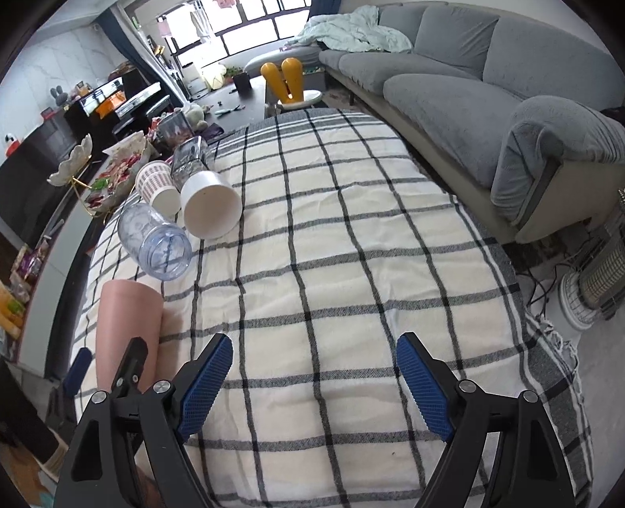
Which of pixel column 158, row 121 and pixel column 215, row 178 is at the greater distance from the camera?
The farther one is pixel column 158, row 121.

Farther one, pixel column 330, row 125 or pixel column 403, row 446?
I'd go with pixel column 330, row 125.

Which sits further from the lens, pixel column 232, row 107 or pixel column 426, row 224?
My answer is pixel column 232, row 107.

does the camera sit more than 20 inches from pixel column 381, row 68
yes

